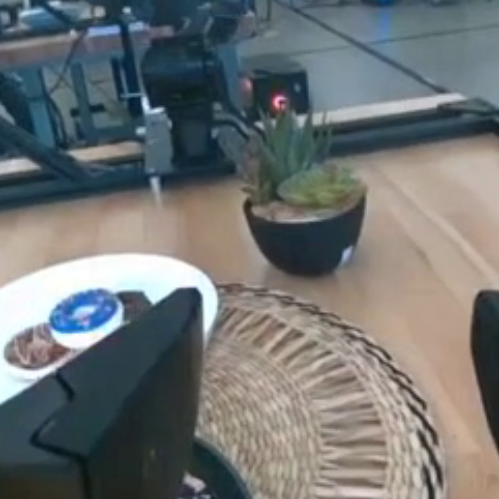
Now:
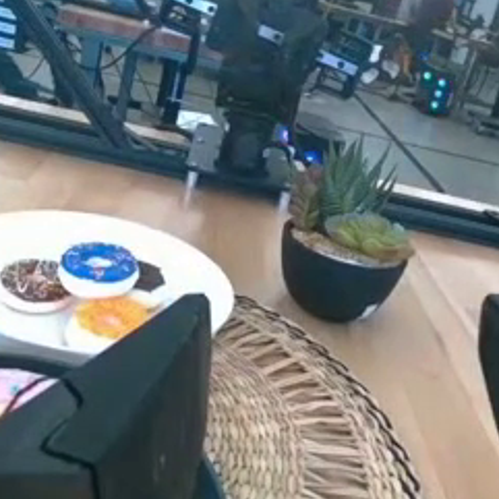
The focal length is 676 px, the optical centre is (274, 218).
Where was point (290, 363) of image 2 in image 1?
[287, 332]
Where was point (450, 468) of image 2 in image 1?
[452, 376]
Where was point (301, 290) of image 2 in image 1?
[280, 259]
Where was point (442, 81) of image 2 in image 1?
out of view
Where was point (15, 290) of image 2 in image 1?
[21, 364]
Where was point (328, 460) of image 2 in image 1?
[340, 411]
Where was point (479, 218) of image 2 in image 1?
[435, 115]
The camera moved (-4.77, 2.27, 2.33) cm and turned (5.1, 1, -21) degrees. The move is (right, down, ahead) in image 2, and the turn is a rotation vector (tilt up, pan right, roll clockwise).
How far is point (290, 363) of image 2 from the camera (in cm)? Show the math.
Same point in image 1: (287, 332)
Lens distortion: small
With the camera's turn undone = (287, 332) rotated by (-5.1, -1, 21) degrees = (222, 389)
Disparity in x = 222 − 290 = -68 px
Pixels from centre = 222 − 274 = -52 px
Depth = (focal length × move right − pixels from centre × move ahead) ÷ disparity = (676 × (-4.77) − (-52) × 2.33) ÷ (-68) = (-3224.52 − (-121.16)) ÷ (-68) = -3103.36 ÷ (-68) = 45.6 cm
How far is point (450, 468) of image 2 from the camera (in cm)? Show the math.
Same point in image 1: (452, 376)
Lens distortion: small
With the camera's turn undone = (452, 376) rotated by (-5.1, -1, 21) degrees = (364, 492)
Disparity in x = 364 − 450 = -86 px
Pixels from centre = 364 − 274 = 90 px
Depth = (focal length × move right − pixels from centre × move ahead) ÷ disparity = (676 × (-4.77) − 90 × 2.33) ÷ (-86) = (-3224.52 − 209.7) ÷ (-86) = -3434.22 ÷ (-86) = 39.9 cm
